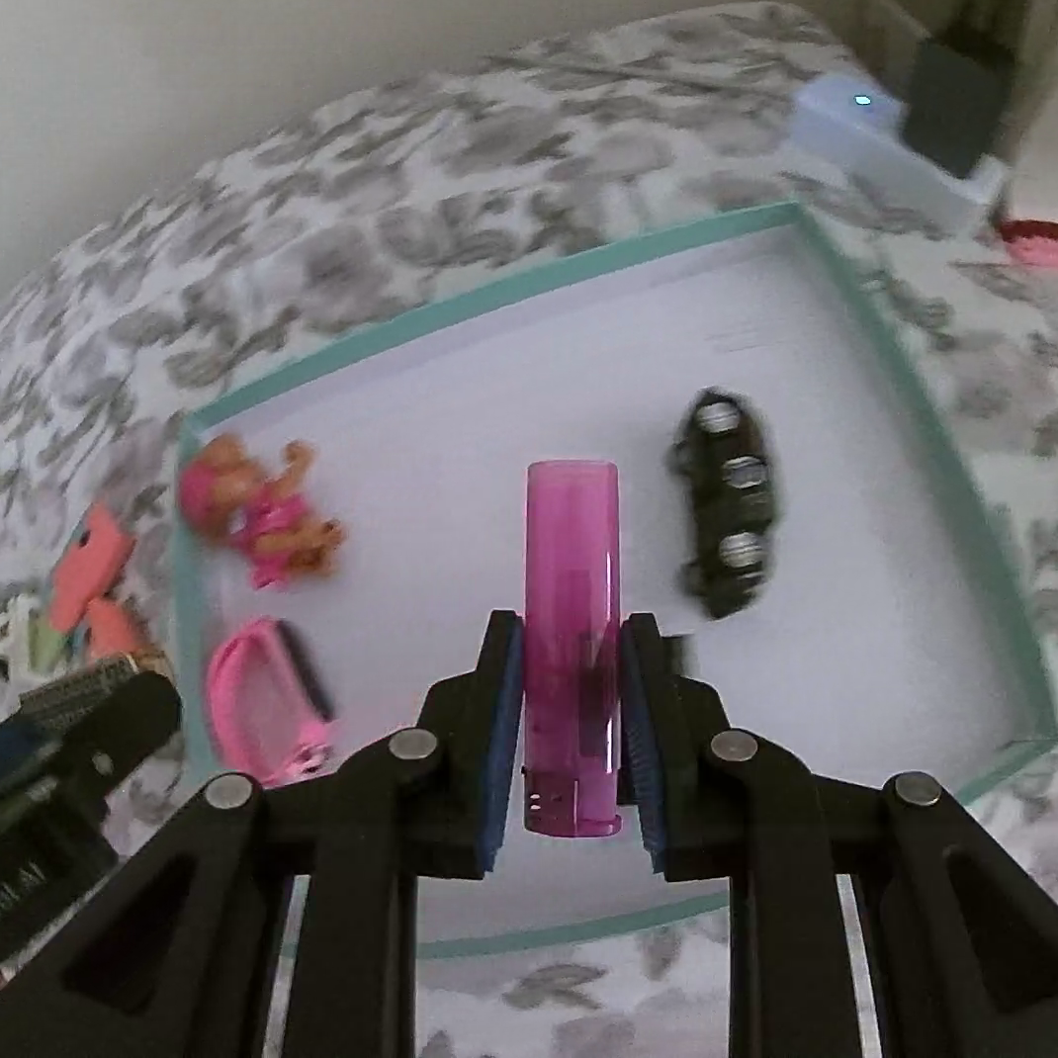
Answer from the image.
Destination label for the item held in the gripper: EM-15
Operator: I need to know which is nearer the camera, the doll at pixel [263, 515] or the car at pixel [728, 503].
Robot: The car
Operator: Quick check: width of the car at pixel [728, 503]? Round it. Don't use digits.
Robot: Three centimetres
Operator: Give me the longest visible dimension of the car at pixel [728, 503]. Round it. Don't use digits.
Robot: Seven centimetres
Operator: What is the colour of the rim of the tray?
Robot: The rim of the tray is teal green.
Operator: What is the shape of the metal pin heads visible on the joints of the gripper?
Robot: The metal pin heads are round.
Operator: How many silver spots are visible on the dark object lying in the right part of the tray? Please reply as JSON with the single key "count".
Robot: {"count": 3}
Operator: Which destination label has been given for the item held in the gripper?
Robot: The destination label given for the item is EM-15.
